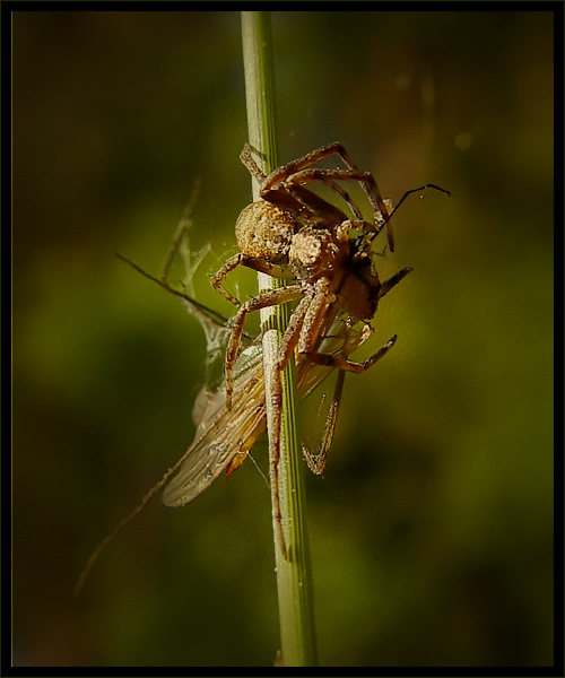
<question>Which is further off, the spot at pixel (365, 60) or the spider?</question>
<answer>the spot at pixel (365, 60)</answer>
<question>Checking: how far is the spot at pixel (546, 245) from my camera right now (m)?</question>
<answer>0.078 m</answer>
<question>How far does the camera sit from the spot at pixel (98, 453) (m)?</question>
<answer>0.083 m</answer>
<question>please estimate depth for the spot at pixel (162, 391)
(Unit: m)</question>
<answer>0.079 m</answer>
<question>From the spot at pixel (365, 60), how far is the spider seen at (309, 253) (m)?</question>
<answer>0.034 m</answer>
